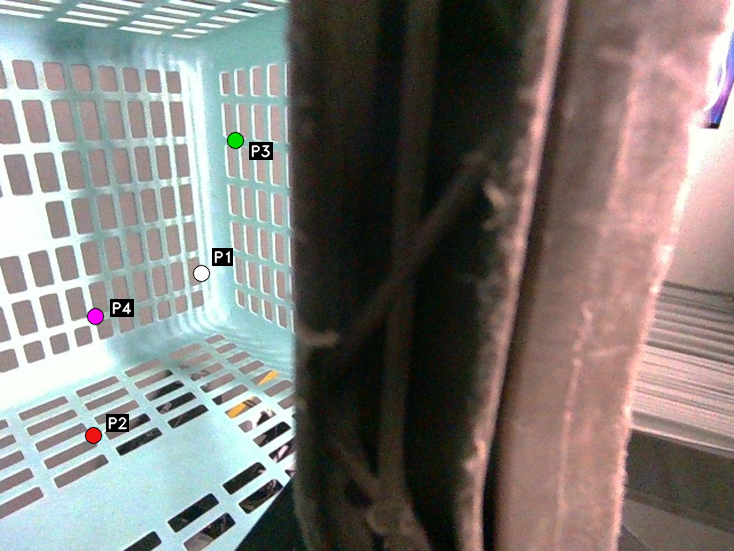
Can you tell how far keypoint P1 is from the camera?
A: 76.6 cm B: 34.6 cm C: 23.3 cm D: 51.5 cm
B
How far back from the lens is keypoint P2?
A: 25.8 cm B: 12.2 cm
A
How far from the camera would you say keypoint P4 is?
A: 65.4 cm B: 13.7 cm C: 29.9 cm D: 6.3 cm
C
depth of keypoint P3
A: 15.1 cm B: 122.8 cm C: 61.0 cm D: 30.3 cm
D
